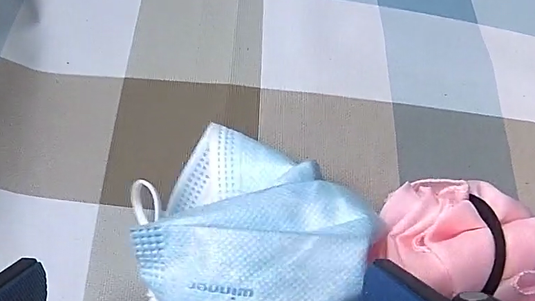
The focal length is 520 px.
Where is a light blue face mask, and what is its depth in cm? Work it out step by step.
Position in the image: (254, 263)
Endpoints: (131, 232), (365, 257)
Size in pixels = √((365 − 131)² + (257 − 232)²) = 235 px
True size ≈ 7.3 cm
Depth = focal length × true size ÷ size in pixels = 520 × 7.3 ÷ 235 = 16.2 cm
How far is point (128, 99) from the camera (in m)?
0.228
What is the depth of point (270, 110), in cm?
22.6
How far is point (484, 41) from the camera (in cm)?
25.2
